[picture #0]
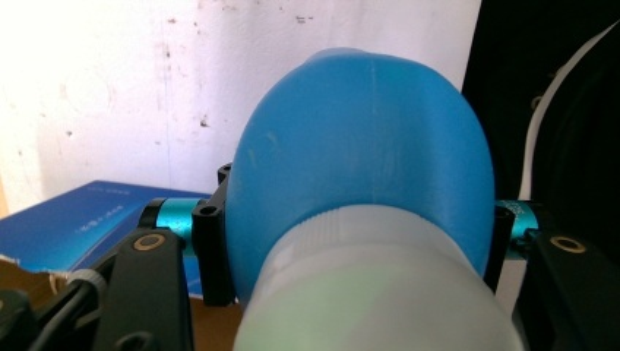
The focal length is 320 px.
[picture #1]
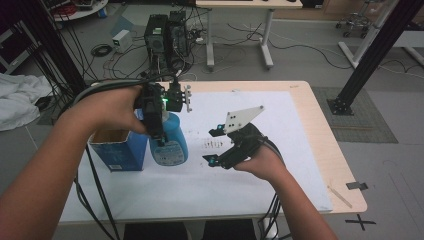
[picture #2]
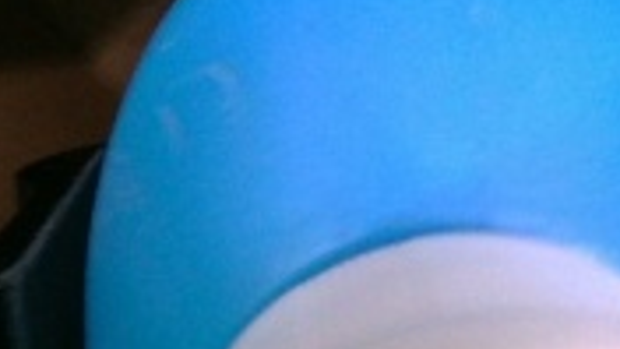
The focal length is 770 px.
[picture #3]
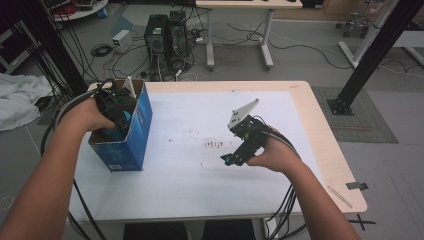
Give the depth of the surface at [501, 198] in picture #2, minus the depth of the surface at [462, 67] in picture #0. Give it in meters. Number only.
-0.244
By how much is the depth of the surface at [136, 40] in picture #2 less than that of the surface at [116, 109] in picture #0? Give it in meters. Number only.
0.127
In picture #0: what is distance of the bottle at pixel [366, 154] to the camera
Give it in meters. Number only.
0.080
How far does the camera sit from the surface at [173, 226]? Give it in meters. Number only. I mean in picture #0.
0.098
